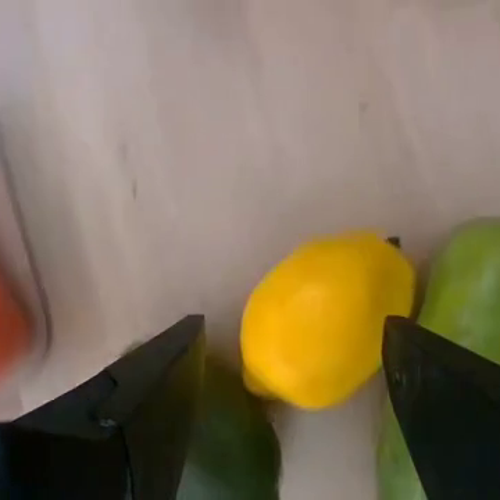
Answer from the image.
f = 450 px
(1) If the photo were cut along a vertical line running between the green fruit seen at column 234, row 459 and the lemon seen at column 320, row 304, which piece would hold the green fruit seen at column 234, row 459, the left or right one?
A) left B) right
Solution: A)
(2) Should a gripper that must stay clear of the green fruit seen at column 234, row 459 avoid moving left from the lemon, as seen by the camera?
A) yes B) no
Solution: A)
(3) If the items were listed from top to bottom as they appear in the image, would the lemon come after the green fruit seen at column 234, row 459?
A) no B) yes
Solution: A)
